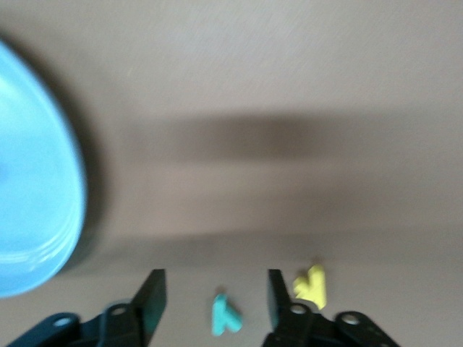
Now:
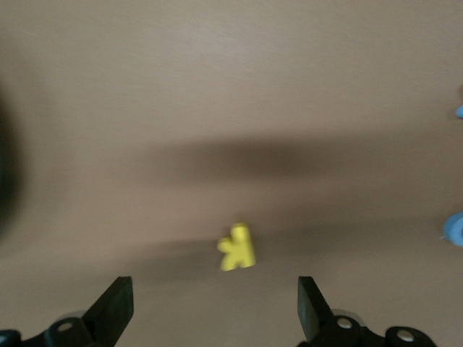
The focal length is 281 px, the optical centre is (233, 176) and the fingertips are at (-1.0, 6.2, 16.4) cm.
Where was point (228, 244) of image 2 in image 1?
[304, 285]
